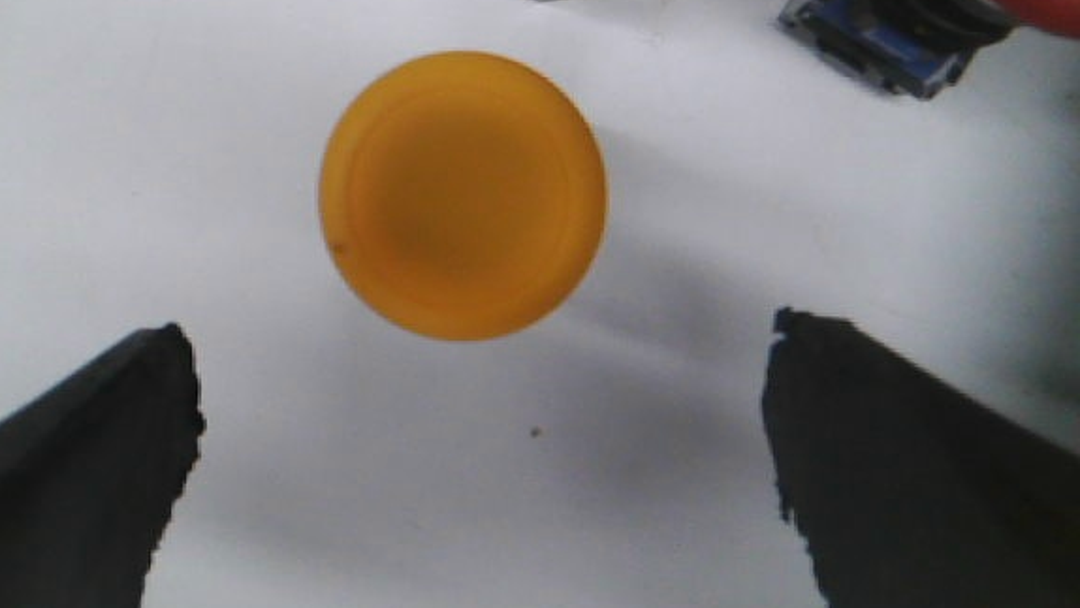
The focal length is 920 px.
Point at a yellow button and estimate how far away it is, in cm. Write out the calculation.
Position in the image: (463, 194)
Edge pixels: (462, 51), (462, 337)
Span in the image = 337 − 51 = 286 px
Real span ≈ 3.7 cm
Depth = focal length × real span / span in the image = 920 × 3.7 / 286 = 11.9 cm
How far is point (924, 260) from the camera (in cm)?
19.0
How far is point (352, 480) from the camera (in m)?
0.196
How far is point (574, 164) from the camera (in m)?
0.119
